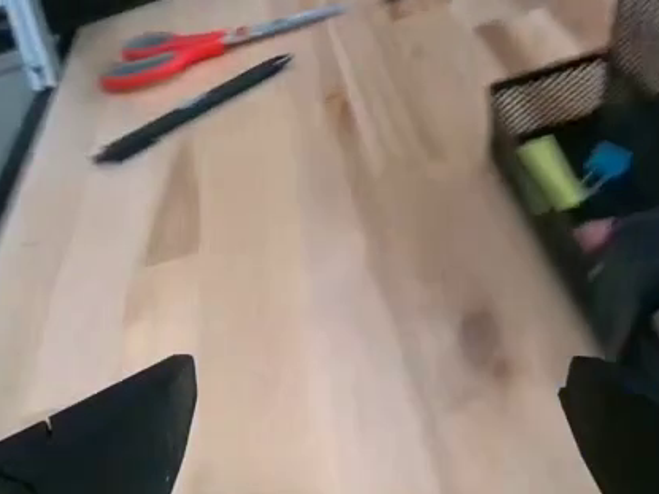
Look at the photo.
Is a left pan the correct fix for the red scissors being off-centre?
Yes.
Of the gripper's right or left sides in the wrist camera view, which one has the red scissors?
Left.
